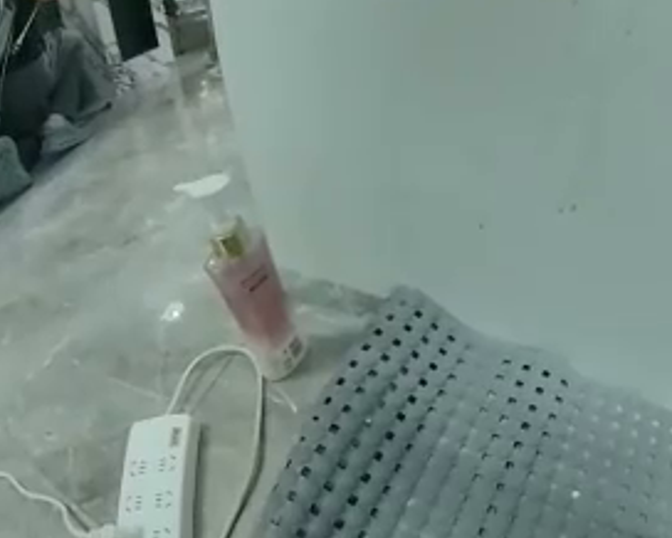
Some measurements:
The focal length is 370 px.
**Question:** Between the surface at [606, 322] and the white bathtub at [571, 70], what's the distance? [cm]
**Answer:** 27.6 centimeters

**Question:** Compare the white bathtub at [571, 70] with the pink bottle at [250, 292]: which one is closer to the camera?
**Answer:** The white bathtub

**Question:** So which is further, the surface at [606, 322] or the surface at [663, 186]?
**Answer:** The surface at [606, 322]

